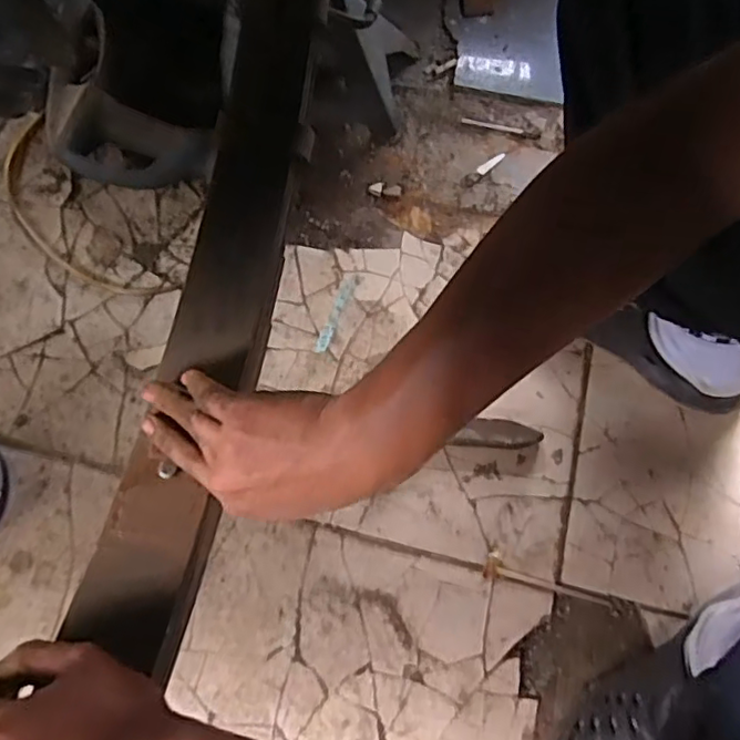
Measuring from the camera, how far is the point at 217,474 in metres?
0.412

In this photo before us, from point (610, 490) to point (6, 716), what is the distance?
0.508 meters

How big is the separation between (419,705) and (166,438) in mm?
354

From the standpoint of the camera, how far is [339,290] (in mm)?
770

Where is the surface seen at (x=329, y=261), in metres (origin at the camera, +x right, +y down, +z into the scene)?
(-0.045, -0.136, 0.783)

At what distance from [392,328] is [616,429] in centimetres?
26.3

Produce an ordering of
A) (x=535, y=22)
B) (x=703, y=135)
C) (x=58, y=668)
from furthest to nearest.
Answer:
1. (x=535, y=22)
2. (x=58, y=668)
3. (x=703, y=135)

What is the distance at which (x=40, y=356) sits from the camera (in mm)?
761

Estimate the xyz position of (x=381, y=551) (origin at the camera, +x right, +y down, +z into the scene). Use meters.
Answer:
(0.017, 0.169, 0.687)

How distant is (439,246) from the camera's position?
0.775 metres

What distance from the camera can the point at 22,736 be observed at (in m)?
0.359

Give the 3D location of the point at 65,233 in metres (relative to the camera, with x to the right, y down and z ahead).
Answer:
(-0.356, -0.170, 0.795)

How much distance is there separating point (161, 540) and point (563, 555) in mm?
382

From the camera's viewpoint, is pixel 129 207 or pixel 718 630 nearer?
pixel 718 630

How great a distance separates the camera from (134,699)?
39.0cm

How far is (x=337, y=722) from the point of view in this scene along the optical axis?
644mm

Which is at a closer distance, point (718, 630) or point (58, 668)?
point (58, 668)

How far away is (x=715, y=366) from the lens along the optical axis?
1.972ft

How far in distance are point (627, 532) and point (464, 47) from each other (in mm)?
664

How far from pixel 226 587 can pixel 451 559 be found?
0.709ft

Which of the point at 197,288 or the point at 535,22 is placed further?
the point at 535,22

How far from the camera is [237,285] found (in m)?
0.514

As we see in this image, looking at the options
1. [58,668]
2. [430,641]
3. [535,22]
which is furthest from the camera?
[535,22]
